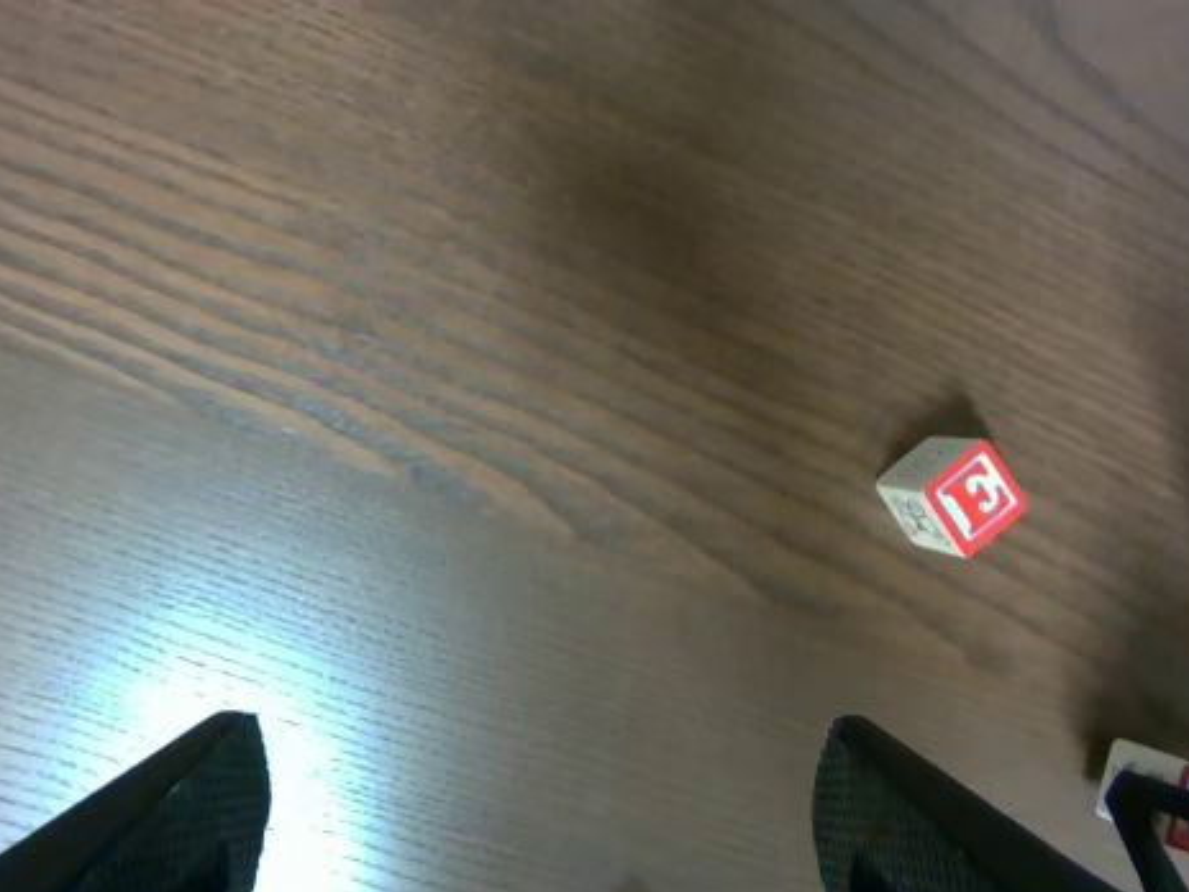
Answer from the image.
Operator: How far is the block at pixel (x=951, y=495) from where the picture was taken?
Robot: Roughly 279 mm.
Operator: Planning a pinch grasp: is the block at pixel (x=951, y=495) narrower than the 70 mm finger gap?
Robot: Yes.
